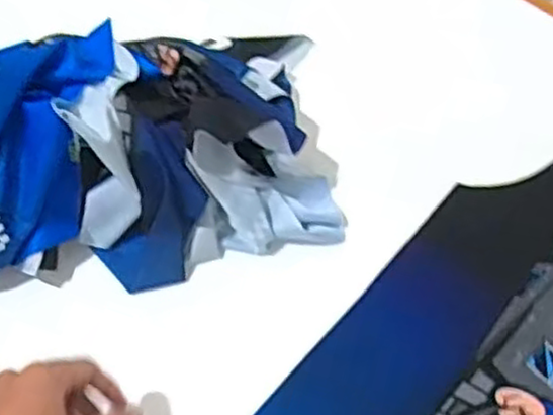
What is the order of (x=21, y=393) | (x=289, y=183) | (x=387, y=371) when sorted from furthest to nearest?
(x=289, y=183), (x=387, y=371), (x=21, y=393)

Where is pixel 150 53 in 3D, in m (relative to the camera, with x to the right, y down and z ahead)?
(-0.112, -0.136, 0.648)

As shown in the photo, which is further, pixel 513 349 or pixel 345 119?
pixel 345 119

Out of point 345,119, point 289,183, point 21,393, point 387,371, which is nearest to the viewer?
point 21,393

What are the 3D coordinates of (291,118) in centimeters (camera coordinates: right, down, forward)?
(1.3, -8.0, 66.5)

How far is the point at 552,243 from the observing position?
2.218ft

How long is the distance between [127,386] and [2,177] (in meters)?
0.192

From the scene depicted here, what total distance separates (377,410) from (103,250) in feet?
0.877

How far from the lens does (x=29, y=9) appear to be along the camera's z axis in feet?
2.649

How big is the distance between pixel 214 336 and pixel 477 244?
0.802 feet

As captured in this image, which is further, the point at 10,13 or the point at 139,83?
the point at 10,13

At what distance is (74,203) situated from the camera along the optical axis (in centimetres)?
60.9

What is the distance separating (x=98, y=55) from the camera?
0.632 metres

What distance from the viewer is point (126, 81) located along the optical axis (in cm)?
60.2

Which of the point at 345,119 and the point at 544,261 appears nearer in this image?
the point at 544,261

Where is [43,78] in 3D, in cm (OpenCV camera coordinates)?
(-17.9, -9.9, 56.5)

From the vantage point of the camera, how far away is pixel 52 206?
1.967ft

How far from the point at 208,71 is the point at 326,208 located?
159 millimetres

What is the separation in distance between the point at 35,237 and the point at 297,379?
242 mm

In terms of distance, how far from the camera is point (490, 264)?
65.5cm

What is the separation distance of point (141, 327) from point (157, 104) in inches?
7.32

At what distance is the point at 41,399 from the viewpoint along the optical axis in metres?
0.465

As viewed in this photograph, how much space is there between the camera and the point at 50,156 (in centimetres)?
58.3
